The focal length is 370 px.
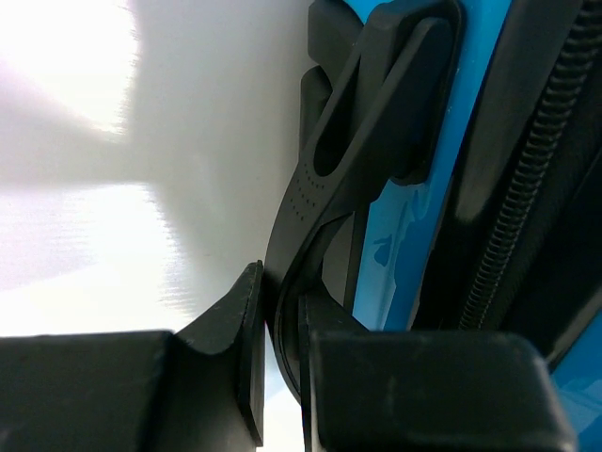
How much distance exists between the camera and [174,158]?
0.142 m

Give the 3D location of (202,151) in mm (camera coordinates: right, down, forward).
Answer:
(-41, -30, 148)

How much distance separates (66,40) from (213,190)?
0.074 m

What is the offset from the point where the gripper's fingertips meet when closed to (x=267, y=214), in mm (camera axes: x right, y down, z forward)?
(-12, -25, 40)

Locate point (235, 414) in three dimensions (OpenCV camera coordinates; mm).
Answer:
(-12, 32, 61)

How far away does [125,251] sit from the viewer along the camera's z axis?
0.492 feet

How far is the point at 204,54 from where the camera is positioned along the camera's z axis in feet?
0.424

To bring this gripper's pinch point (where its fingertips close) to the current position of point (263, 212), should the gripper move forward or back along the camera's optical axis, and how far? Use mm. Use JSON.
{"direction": "forward", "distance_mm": 37}

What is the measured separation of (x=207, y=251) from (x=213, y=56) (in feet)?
0.287

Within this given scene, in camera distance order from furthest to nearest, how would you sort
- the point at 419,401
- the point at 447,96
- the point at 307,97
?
1. the point at 307,97
2. the point at 447,96
3. the point at 419,401

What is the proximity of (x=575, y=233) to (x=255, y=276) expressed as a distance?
0.294ft

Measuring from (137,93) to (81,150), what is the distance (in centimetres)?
2.6

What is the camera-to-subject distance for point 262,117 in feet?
0.516

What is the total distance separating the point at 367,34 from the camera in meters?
0.084

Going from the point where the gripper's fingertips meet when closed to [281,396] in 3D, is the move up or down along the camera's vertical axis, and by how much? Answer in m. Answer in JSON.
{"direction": "down", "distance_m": 0.120}

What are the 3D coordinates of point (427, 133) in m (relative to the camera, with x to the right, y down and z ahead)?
(0.031, -0.023, 0.092)

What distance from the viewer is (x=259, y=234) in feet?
0.631

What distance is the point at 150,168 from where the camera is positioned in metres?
0.138

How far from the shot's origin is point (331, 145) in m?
0.097

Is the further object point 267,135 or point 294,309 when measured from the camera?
point 267,135

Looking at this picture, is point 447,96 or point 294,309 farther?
point 294,309

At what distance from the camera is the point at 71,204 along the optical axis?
12.7 centimetres

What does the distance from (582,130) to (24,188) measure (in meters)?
0.152

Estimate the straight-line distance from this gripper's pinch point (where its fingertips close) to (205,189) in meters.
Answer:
0.050

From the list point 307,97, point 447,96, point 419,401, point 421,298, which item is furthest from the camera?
point 307,97

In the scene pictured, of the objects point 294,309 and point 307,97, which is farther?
point 307,97

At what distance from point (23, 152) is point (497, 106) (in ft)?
0.430
